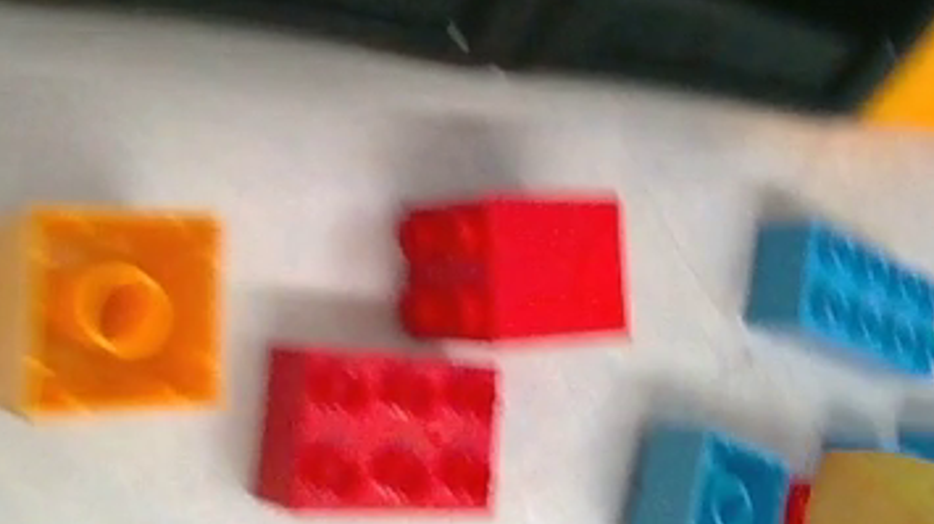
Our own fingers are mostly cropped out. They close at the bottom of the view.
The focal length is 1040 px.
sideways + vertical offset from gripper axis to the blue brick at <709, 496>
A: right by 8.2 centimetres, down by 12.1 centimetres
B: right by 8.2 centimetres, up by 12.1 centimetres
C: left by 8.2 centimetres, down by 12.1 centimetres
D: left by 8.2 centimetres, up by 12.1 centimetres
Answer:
A: right by 8.2 centimetres, down by 12.1 centimetres
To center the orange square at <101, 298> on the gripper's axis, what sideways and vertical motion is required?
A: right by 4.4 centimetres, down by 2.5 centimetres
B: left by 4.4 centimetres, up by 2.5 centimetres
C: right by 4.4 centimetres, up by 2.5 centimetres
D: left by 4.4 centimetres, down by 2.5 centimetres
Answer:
D: left by 4.4 centimetres, down by 2.5 centimetres
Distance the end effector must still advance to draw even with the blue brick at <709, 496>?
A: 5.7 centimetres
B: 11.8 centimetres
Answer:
B: 11.8 centimetres
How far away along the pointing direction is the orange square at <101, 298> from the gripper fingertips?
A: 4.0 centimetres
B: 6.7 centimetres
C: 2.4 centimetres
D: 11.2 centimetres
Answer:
B: 6.7 centimetres
